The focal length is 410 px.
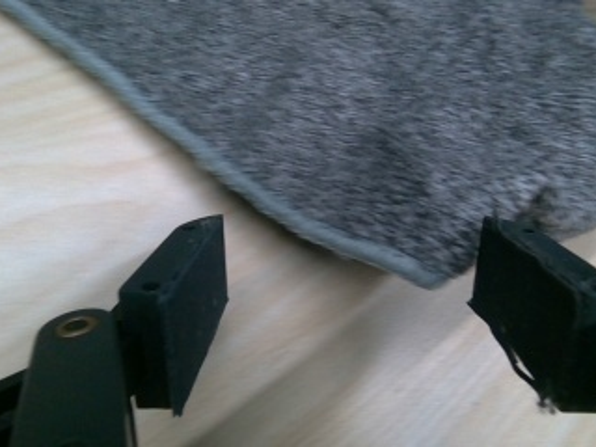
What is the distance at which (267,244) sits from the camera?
0.417 ft

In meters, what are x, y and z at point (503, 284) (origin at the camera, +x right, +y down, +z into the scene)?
(0.045, 0.013, 0.086)

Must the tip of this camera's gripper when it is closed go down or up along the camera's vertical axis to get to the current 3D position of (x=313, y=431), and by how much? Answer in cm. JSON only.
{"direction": "down", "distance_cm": 4.8}

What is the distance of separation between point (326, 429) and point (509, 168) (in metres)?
0.098

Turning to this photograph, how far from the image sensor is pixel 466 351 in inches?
5.08

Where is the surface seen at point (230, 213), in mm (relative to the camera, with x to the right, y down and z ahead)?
(-21, -3, 129)

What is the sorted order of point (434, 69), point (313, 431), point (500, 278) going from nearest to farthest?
point (500, 278)
point (313, 431)
point (434, 69)

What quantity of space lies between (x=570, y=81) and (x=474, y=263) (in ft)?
0.378

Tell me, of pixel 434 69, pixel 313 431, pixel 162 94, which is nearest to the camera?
pixel 313 431

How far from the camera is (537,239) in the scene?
0.276 feet

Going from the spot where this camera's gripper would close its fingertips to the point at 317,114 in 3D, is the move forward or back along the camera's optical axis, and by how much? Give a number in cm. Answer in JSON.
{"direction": "forward", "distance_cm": 2.8}

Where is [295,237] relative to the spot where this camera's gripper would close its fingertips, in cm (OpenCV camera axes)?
(-1.6, -0.3, 1.2)

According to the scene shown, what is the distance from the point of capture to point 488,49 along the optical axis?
0.578 feet

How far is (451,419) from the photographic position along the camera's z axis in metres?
0.118

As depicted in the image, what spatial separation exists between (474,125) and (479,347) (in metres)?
0.080

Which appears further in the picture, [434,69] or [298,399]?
[434,69]

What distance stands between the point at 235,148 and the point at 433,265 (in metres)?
0.066

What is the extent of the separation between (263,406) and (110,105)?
10.5cm

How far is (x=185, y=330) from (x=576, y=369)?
69 mm

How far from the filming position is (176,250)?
79 mm

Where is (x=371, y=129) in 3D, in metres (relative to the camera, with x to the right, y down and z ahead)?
(0.026, -0.033, 0.142)

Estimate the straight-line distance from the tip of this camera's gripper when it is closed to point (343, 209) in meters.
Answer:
0.012

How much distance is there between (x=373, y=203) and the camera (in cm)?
11.7

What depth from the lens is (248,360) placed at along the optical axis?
0.366 ft

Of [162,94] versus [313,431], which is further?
[162,94]

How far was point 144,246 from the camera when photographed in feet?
0.385

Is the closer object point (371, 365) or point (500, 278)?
point (500, 278)
